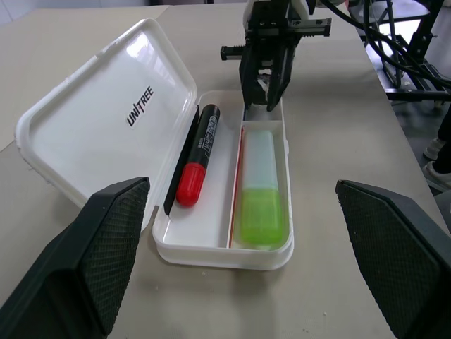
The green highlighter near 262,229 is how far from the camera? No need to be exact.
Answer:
Close to 0.18 m.
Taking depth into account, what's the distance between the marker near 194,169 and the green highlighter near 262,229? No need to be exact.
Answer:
Estimated: 0.07 m.
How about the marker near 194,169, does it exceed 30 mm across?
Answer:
no
